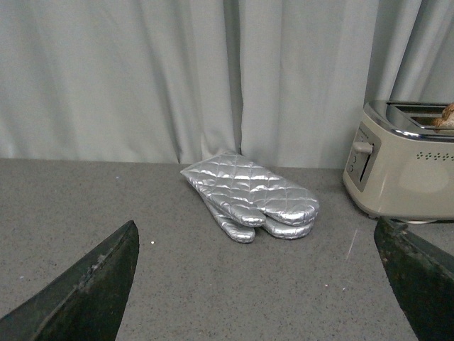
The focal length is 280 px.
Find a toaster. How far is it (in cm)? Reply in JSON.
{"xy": [398, 175], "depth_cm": 46.7}
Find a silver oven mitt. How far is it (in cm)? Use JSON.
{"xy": [240, 188], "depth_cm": 55.4}
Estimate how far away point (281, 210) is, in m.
0.48
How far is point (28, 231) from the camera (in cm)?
48.1
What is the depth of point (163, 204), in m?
0.56
